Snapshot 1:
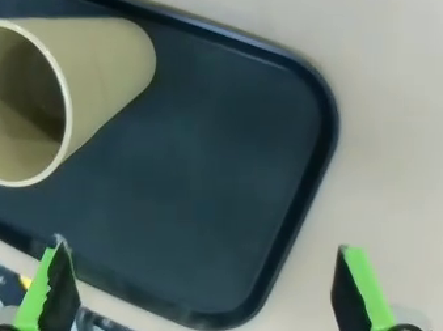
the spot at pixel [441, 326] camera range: 39.1 cm.
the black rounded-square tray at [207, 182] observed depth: 37.7 cm.
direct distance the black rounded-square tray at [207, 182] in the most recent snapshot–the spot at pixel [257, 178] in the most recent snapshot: 4.0 cm.
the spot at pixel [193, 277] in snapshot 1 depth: 41.4 cm.
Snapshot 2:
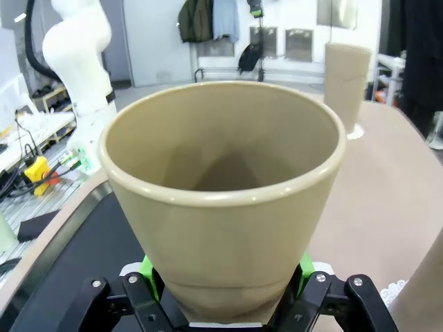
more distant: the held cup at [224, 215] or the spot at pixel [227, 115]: The spot at pixel [227, 115].
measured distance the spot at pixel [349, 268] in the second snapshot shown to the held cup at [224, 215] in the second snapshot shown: 20.9 cm.
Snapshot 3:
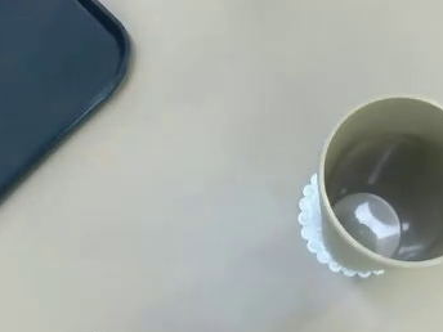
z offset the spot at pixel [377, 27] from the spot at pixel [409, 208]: 7.8 cm.
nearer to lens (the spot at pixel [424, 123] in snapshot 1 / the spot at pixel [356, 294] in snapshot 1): The spot at pixel [356, 294] in snapshot 1.
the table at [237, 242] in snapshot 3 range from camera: 37.1 cm.
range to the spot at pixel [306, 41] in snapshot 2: 307.1 cm.
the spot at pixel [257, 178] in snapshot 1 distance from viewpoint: 36.7 cm.
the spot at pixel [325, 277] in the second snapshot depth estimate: 9.5 cm.
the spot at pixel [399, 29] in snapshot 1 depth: 31.2 cm.
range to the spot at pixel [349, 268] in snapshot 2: 20.7 cm.
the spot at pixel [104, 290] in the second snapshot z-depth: 8.7 cm.
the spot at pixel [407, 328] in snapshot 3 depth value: 33.0 cm.
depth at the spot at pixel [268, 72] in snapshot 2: 351.4 cm.
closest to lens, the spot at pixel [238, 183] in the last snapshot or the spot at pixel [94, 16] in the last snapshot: The spot at pixel [238, 183] in the last snapshot.
